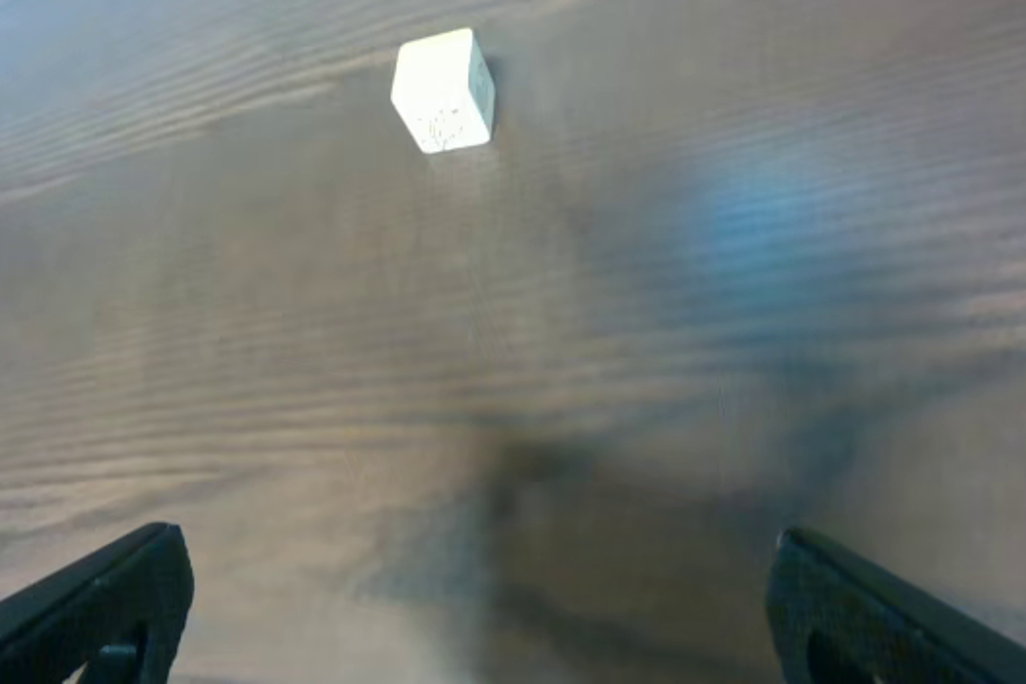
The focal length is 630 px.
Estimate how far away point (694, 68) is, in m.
0.229
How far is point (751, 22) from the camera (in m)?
0.229
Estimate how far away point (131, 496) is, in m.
0.233
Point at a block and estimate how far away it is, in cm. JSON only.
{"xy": [444, 84], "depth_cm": 22.5}
